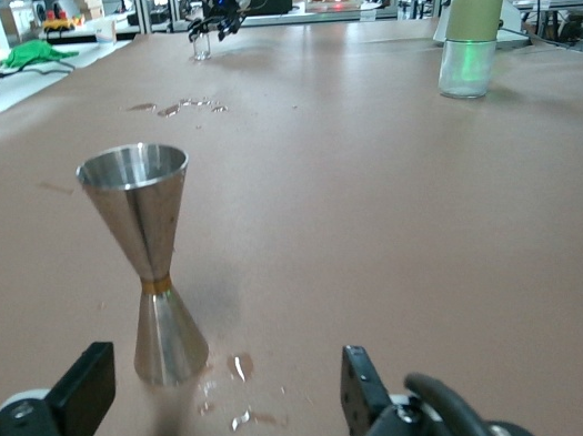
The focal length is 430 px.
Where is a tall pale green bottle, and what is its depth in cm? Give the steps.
Pixel: (474, 19)
Opposite edges: (450, 12), (498, 20)
Span in the image = √((498 − 450)² + (20 − 12)²) = 49 px
True span ≈ 6.7 cm
Distance from the camera = focal length × true span ÷ span in the image = 430 × 6.7 ÷ 49 = 58.8 cm
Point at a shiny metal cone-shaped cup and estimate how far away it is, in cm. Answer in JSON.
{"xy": [131, 209], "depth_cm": 17.4}
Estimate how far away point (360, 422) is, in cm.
12.3
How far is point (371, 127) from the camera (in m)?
0.570
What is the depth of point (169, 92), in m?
0.821
